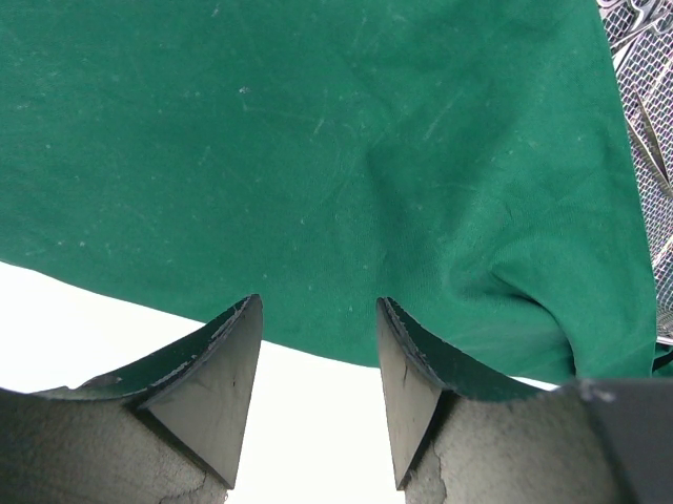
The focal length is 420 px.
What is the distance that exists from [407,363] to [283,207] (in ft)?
0.567

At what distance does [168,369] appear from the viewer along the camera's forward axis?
0.081m

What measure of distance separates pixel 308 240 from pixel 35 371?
0.184m

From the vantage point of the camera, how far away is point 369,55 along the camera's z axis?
8.52 inches

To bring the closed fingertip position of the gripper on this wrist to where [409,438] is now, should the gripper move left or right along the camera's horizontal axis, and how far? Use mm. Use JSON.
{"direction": "right", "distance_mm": 21}

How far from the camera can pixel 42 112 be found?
0.635 feet

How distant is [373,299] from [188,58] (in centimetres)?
17.8

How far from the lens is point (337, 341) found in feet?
0.967

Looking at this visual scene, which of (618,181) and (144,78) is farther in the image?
(618,181)

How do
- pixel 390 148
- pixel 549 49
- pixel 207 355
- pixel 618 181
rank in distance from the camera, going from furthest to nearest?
pixel 618 181 → pixel 390 148 → pixel 549 49 → pixel 207 355

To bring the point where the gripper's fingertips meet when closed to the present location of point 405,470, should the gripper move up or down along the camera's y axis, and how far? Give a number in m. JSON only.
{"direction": "down", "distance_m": 0.031}

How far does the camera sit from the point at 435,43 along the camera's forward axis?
0.211 m

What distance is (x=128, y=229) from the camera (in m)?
0.227

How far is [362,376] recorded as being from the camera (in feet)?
1.144

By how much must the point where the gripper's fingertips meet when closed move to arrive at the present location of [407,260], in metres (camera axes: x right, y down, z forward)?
(0.049, -0.015, 0.099)

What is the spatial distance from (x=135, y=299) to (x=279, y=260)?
0.089 m

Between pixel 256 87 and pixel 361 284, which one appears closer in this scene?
pixel 256 87

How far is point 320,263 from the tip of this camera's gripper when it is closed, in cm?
11.8

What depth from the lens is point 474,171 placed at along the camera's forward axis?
22.0 cm

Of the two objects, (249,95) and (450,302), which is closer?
(249,95)

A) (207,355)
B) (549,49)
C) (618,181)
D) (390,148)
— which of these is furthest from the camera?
(618,181)

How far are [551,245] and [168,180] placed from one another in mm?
248

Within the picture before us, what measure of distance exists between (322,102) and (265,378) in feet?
0.664

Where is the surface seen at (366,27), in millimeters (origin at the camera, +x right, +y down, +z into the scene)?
(17, -118, 212)

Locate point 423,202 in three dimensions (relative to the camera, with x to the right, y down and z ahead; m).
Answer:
(0.050, -0.031, 0.234)

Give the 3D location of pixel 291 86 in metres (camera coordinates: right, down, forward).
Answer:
(-0.023, -0.090, 0.219)

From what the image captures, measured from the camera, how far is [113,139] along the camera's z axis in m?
0.207
